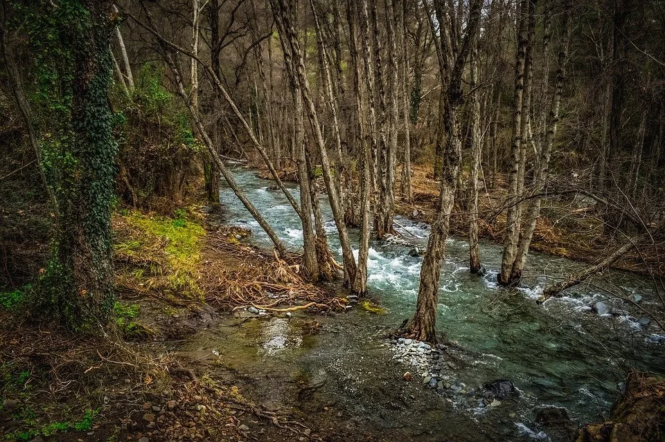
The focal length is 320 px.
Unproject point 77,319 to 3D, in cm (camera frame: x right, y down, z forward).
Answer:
(-331, 128, 420)

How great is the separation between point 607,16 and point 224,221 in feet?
49.5

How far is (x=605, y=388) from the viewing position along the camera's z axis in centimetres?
521

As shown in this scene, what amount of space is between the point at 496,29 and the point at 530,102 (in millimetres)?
6021

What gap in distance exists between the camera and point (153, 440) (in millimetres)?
3307

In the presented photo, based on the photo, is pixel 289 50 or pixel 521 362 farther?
pixel 289 50

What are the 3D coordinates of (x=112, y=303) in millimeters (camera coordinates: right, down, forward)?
(-3056, 1145, 4500)

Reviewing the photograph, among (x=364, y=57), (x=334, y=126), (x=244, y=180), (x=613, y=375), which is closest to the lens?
(x=613, y=375)

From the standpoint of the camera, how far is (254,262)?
29.3 ft

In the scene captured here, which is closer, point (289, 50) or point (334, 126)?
point (289, 50)

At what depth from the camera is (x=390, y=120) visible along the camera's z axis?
12.3 meters

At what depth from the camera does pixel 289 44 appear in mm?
7090

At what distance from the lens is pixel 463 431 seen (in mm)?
4172

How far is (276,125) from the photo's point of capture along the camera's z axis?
2838 cm

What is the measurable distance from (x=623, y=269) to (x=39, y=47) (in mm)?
13340

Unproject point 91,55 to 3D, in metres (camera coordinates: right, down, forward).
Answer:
(-2.97, -2.04, 3.98)

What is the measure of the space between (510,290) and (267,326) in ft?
20.9

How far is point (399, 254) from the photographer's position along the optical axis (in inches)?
428

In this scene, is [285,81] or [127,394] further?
[285,81]

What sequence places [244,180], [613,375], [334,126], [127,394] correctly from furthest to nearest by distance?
[244,180] > [334,126] > [613,375] > [127,394]

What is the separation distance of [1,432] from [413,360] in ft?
16.8

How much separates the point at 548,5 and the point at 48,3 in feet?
33.1

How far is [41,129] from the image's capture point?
5637mm
